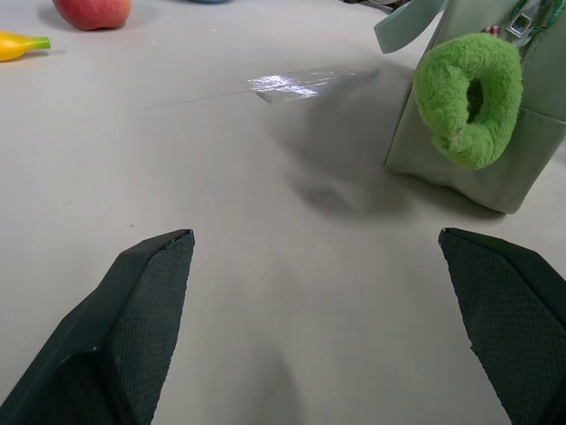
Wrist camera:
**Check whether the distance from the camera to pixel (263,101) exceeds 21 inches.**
no

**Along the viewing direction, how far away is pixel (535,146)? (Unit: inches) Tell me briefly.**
The depth is 7.8 inches.

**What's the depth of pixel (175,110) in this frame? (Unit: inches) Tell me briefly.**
Close to 11.8 inches.

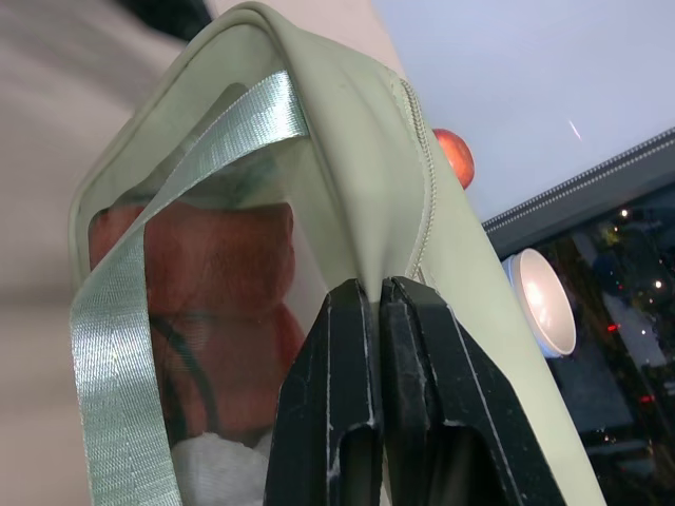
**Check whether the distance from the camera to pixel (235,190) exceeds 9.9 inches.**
no

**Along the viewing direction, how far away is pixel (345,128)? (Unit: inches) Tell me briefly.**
The depth is 4.0 inches.

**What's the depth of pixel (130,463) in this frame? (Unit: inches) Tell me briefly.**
Close to 4.6 inches.

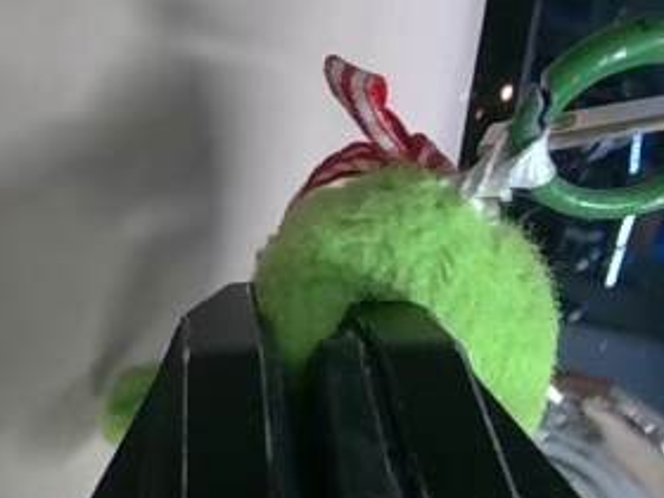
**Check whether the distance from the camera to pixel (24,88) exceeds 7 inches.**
no

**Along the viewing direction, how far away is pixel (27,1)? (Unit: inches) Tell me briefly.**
The depth is 3.8 inches.

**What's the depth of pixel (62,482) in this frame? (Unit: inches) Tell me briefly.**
Close to 4.7 inches.

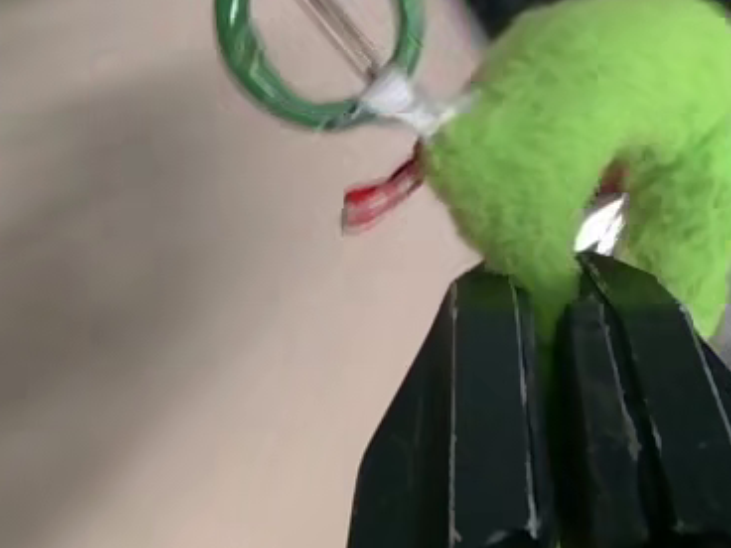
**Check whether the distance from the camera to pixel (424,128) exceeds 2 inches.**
yes

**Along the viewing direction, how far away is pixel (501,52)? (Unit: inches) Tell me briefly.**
The depth is 3.7 inches.

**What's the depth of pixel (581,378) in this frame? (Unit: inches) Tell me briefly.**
Close to 2.7 inches.

